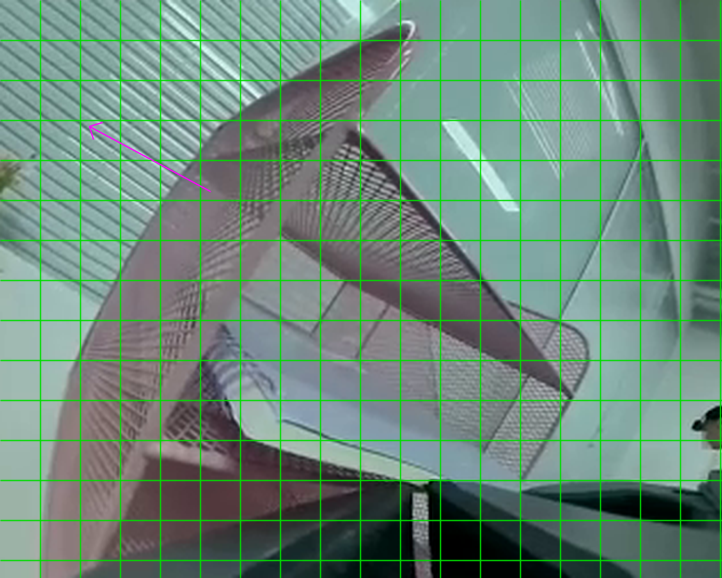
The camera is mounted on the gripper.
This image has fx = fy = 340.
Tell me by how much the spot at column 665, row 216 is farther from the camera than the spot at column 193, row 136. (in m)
0.88
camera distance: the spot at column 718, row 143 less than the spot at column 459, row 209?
no
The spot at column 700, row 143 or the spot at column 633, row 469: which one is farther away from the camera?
spot at column 633, row 469
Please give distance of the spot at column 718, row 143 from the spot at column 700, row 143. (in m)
0.25
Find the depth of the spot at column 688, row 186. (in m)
1.52
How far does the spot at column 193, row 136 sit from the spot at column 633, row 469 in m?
3.26
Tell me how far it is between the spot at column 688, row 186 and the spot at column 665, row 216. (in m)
0.46
